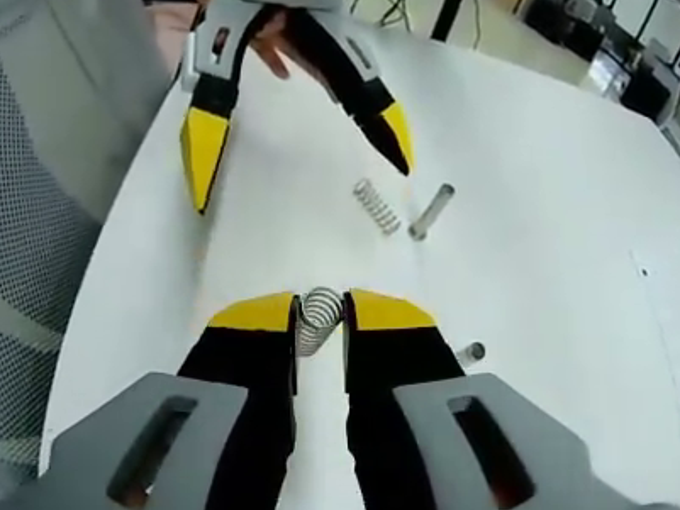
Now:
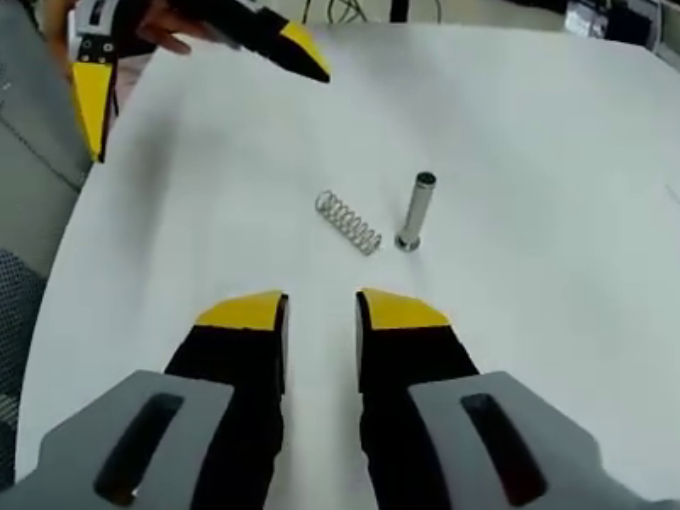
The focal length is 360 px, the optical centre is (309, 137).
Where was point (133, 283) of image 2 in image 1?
[199, 224]
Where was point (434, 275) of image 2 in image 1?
[431, 270]
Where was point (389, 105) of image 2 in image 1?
[422, 119]
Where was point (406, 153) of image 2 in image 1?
[431, 163]
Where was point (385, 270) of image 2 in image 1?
[401, 253]
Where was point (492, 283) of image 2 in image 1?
[476, 283]
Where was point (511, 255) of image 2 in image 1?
[494, 266]
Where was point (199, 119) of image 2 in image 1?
[262, 90]
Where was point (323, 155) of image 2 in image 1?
[365, 149]
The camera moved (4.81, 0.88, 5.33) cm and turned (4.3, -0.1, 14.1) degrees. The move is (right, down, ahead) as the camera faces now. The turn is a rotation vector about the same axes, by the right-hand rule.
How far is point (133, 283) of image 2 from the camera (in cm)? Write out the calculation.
Match in image 1: (199, 224)
Lens distortion: too large to triangulate
Estimated depth ≈ 18.8 cm
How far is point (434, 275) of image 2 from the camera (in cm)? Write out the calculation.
Match in image 1: (431, 270)
Lens distortion: too large to triangulate
Estimated depth ≈ 19.8 cm
